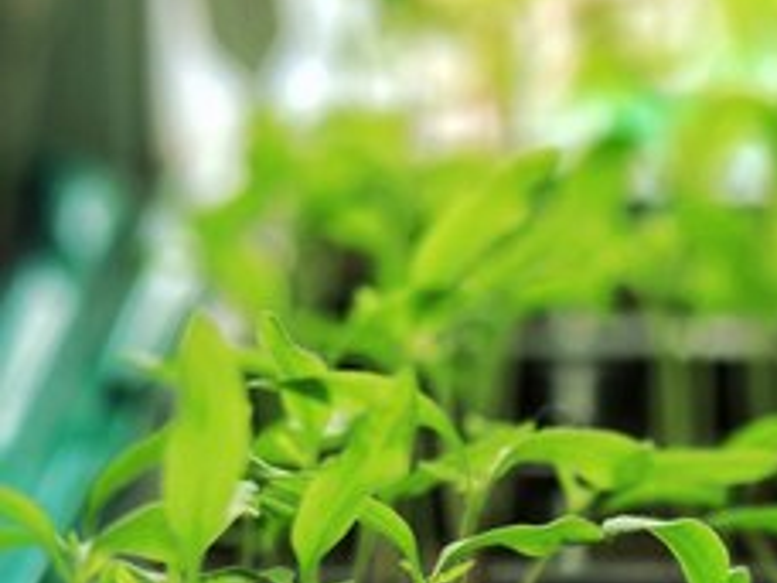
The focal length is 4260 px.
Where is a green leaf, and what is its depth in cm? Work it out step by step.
Position in the image: (206, 441)
Edge pixels: (195, 574), (209, 315)
Apparent size = √((209 - 195)² + (574 - 315)²) = 259 px
Actual size ≈ 2.3 cm
Depth = focal length · actual size / apparent size = 4260 · 2.3 / 259 = 37.8 cm
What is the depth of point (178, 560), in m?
0.38
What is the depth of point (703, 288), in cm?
53.0
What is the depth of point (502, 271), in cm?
45.3
